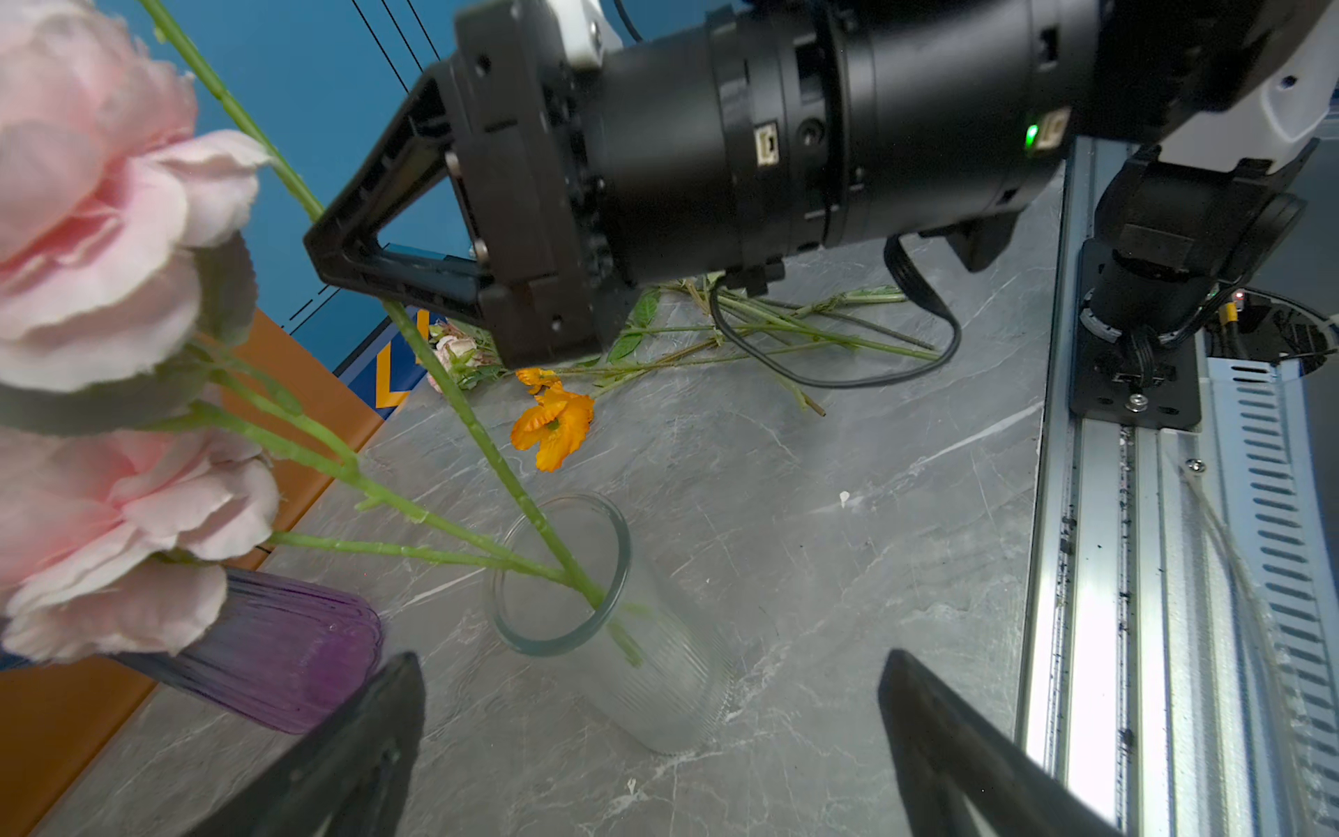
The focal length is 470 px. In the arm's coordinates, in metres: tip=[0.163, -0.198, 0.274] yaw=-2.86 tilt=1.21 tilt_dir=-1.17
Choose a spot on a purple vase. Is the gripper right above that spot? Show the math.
Purple vase: pixel (286, 655)
Spot straight below the gripper: (782, 794)
Error right in the image ≈ -0.361 m
Error up in the image ≈ 0.087 m
Image right, in the arm's axes = (cos(yaw), sin(yaw)) = (cos(-2.86), sin(-2.86)) = (-0.961, -0.278)
Image up, in the arm's axes = (-sin(yaw), cos(yaw)) = (0.278, -0.961)
Move = error right × image right + error up × image up = -0.361 × (-0.961, -0.278) + 0.087 × (0.278, -0.961) = (0.371, 0.017) m
Goal = tip + move = (0.163, -0.198) + (0.371, 0.017) = (0.534, -0.181) m
Length of the move = √(0.371² + 0.017²) = 0.371 m
Lined up (within 0.02 m)? 0.371 ≥ 0.02, so no
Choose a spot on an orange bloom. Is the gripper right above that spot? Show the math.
Orange bloom: pixel (551, 425)
Spot straight below the gripper: (782, 794)
Error right in the image ≈ -0.126 m
Error up in the image ≈ 0.210 m
Image right, in the arm's axes = (cos(yaw), sin(yaw)) = (cos(-2.86), sin(-2.86)) = (-0.961, -0.278)
Image up, in the arm's axes = (-sin(yaw), cos(yaw)) = (0.278, -0.961)
Move = error right × image right + error up × image up = -0.126 × (-0.961, -0.278) + 0.210 × (0.278, -0.961) = (0.179, -0.167) m
Goal = tip + move = (0.163, -0.198) + (0.179, -0.167) = (0.342, -0.365) m
Length of the move = √(0.179² + (-0.167)²) = 0.245 m
Lined up (within 0.02 m)? 0.245 ≥ 0.02, so no
